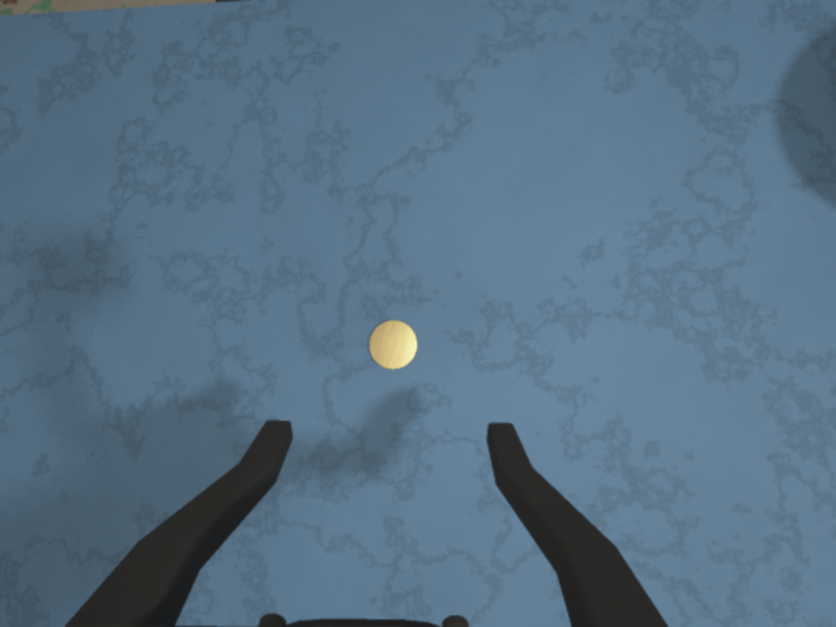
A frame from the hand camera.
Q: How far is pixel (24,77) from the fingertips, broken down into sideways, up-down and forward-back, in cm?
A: left by 24.2 centimetres; up by 12.6 centimetres; forward by 18.9 centimetres
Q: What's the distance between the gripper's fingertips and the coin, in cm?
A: 6.3 centimetres
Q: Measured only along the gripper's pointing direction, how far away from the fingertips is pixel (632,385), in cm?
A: 4.0 centimetres
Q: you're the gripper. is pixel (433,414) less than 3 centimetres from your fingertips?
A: no
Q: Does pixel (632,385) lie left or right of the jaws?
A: right
